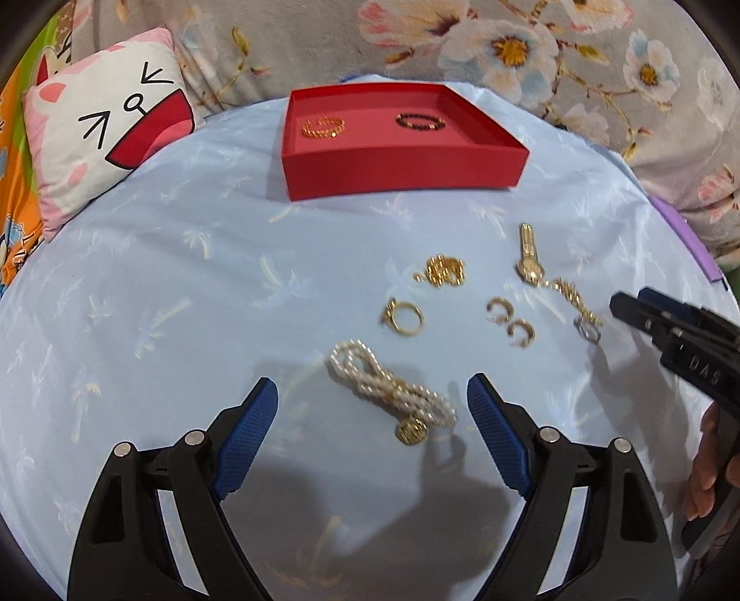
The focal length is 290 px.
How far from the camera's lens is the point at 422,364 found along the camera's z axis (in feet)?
0.48

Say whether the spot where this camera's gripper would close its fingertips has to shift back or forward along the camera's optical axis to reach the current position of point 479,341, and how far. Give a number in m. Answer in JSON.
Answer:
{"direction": "forward", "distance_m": 0.025}

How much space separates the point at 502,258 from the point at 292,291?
15.7 centimetres

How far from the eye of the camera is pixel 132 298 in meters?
0.16

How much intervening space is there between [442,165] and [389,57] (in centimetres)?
32.5

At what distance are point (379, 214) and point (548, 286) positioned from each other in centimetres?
14.8

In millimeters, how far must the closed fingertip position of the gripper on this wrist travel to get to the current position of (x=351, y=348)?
19

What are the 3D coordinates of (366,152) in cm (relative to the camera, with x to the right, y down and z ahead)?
(-0.3, -12.1, 21.2)

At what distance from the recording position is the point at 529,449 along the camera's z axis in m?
0.06

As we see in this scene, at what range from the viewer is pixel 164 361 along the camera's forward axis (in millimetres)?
135

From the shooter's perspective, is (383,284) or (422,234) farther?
(422,234)

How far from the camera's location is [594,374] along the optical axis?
0.455 ft

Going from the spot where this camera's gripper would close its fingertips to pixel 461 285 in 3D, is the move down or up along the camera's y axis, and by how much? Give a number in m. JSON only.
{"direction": "up", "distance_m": 0.045}

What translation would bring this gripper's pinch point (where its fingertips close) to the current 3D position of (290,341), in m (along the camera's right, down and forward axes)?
(-0.044, -0.012, 0.020)

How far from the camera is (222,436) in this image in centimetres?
7.2

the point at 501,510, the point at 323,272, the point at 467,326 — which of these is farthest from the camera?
the point at 323,272

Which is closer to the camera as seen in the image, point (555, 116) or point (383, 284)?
point (383, 284)

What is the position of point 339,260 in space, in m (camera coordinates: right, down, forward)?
(-0.021, -0.026, 0.192)

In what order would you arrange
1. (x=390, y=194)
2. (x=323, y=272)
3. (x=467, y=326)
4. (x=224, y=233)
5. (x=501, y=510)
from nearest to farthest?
1. (x=501, y=510)
2. (x=467, y=326)
3. (x=323, y=272)
4. (x=224, y=233)
5. (x=390, y=194)

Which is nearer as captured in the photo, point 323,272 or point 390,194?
point 323,272

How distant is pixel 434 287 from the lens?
180 mm

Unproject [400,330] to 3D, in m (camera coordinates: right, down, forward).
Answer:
(0.017, 0.017, 0.157)

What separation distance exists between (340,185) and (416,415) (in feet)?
0.64

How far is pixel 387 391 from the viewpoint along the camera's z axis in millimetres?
125

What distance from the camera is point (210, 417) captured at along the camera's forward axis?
0.12m

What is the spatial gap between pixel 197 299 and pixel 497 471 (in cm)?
20.3

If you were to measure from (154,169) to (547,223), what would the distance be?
53.2 centimetres
